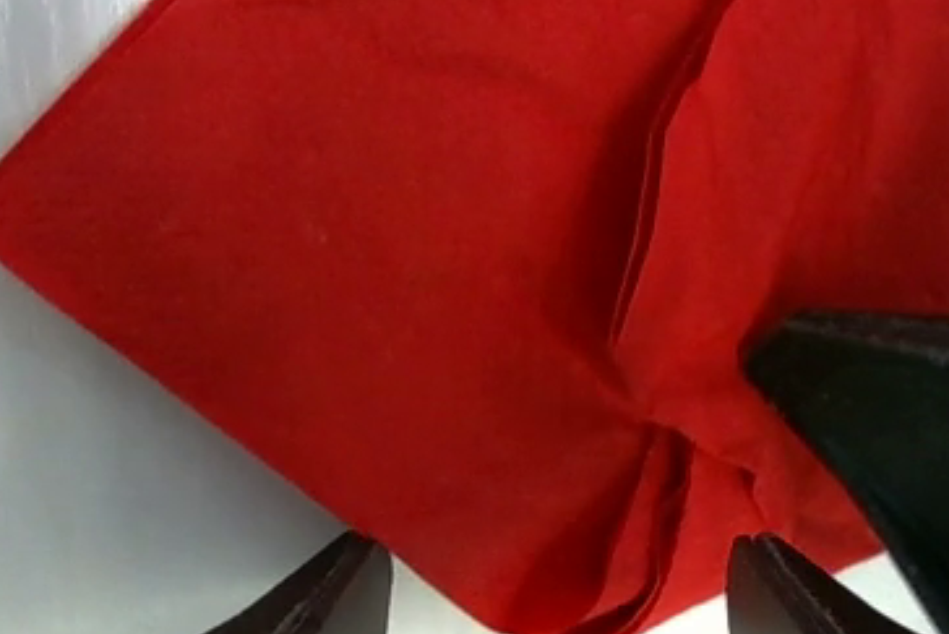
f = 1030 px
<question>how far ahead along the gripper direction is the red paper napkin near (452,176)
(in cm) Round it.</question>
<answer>3 cm</answer>
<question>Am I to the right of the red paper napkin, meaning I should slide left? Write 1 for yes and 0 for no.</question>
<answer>1</answer>
